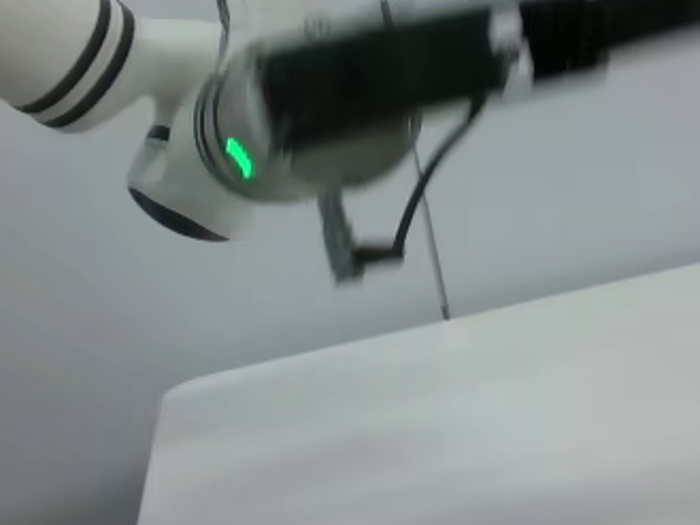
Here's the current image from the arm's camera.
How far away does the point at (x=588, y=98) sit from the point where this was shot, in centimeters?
81.4
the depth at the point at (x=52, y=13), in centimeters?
49.5
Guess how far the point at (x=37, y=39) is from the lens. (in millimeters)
494
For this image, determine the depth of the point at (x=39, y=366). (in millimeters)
831
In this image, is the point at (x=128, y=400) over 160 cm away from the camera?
No
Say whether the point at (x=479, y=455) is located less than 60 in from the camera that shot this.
Yes
